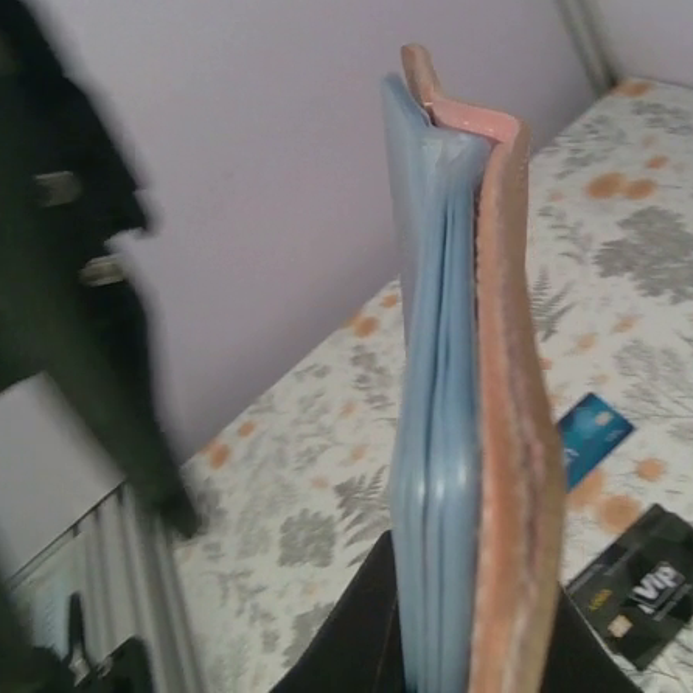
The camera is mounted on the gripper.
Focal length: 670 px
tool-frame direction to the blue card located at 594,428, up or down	down
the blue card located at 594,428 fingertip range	41.9 cm
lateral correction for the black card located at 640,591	right
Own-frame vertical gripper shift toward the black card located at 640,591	down
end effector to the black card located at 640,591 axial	23.0 cm
